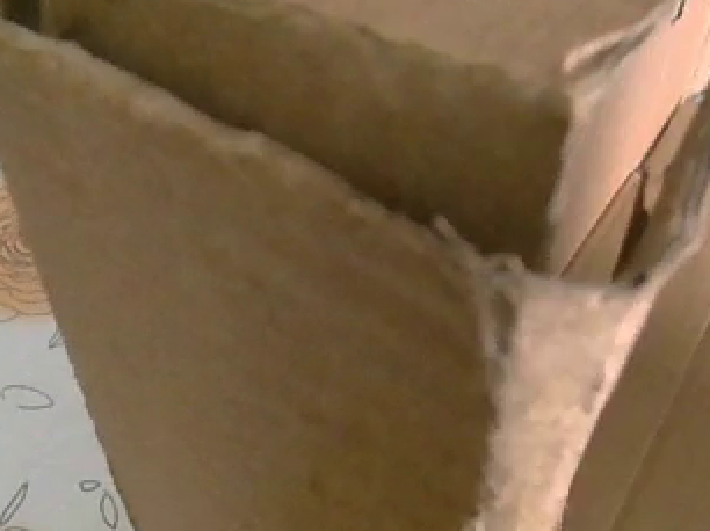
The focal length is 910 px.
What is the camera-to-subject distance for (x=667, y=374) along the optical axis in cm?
21.9

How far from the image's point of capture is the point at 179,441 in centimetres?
7.5

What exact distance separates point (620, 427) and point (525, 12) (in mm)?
177

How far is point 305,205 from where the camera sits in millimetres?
48

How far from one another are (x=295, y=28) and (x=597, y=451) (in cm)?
17.3

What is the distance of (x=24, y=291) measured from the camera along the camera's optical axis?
0.677ft

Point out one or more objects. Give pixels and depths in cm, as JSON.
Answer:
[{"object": "box", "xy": [321, 277], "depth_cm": 5.0}]

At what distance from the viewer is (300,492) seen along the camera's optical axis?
66 mm

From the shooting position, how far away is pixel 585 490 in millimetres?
194

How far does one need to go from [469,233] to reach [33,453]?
0.515 feet

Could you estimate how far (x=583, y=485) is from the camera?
0.638 feet

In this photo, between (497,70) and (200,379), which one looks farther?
(200,379)

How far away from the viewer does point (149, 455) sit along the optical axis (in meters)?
0.08

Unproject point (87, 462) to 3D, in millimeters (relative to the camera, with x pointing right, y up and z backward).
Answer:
(-54, -40, -181)

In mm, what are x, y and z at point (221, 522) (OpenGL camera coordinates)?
(-12, -23, -80)
